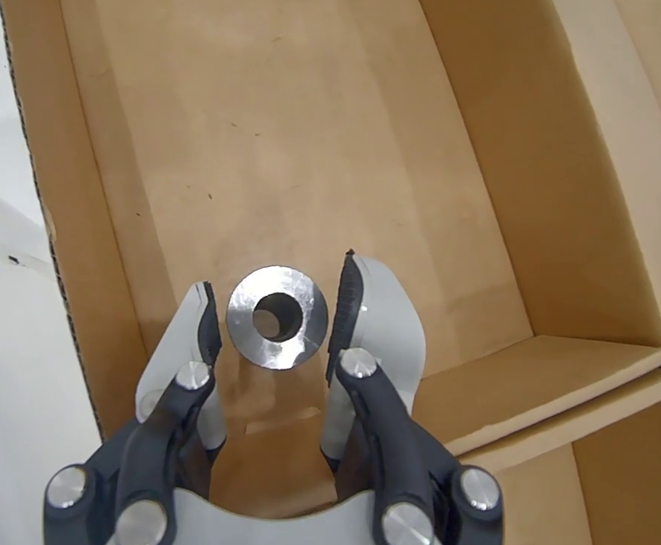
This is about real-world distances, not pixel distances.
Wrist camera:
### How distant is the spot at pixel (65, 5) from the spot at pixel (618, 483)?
Approx. 38.8 cm

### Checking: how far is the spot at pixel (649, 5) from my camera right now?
Approx. 28.6 cm

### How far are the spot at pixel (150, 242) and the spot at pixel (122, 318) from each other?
Approx. 4.3 cm

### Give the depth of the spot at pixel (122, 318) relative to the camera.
Approx. 14.1 cm

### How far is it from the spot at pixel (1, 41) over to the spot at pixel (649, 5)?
Approx. 45.8 cm

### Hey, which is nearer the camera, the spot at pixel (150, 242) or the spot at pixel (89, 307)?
The spot at pixel (89, 307)

